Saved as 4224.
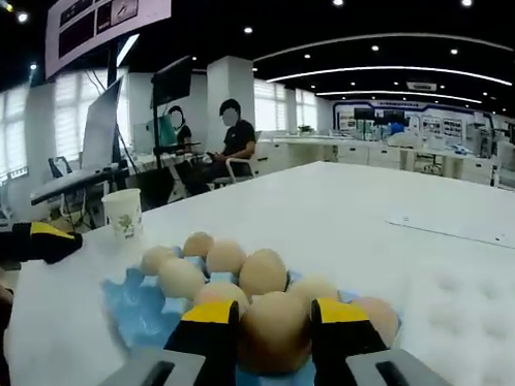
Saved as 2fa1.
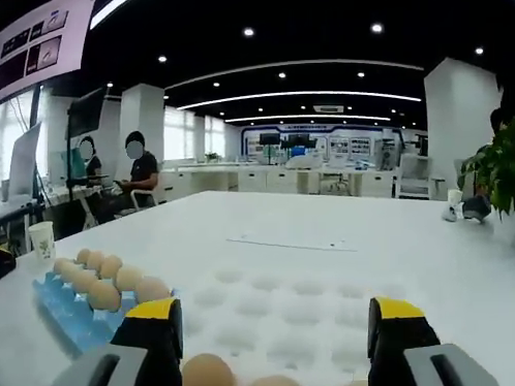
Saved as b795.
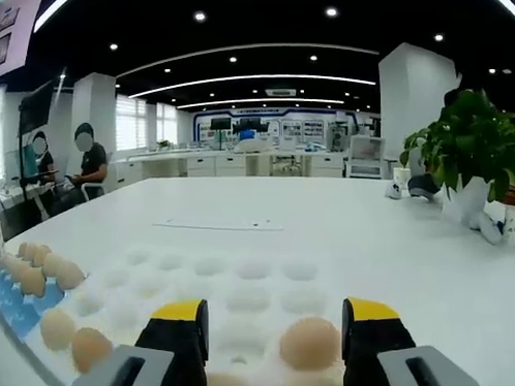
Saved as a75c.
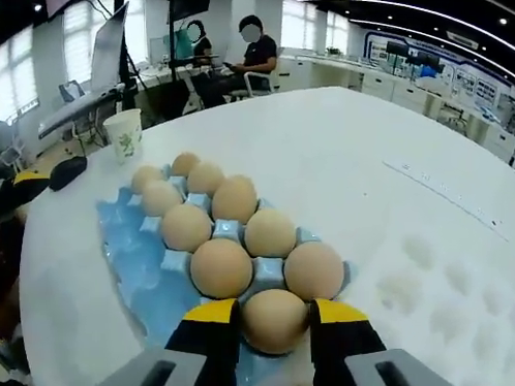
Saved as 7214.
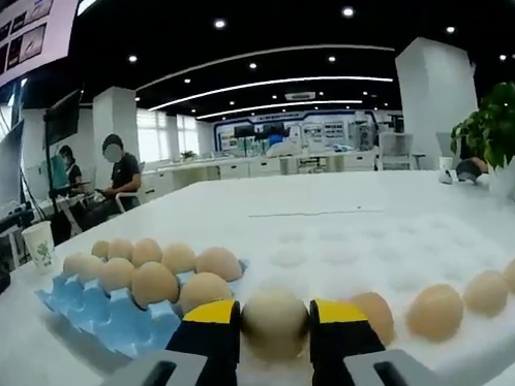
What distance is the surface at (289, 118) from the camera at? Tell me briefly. About 553.5 centimetres.
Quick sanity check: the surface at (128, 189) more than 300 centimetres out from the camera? nope
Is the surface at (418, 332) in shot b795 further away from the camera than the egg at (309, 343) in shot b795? yep
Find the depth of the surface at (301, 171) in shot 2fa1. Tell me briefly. Approximately 268.1 centimetres.
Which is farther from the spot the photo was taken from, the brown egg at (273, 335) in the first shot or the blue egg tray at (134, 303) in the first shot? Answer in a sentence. The blue egg tray is more distant.
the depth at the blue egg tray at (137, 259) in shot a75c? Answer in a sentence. It's roughly 15.9 centimetres from the lens.
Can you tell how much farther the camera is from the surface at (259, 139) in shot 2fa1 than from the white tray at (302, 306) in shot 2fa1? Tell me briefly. 570.3 centimetres, approximately.
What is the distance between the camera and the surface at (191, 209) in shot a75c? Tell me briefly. 15.7 centimetres, roughly.
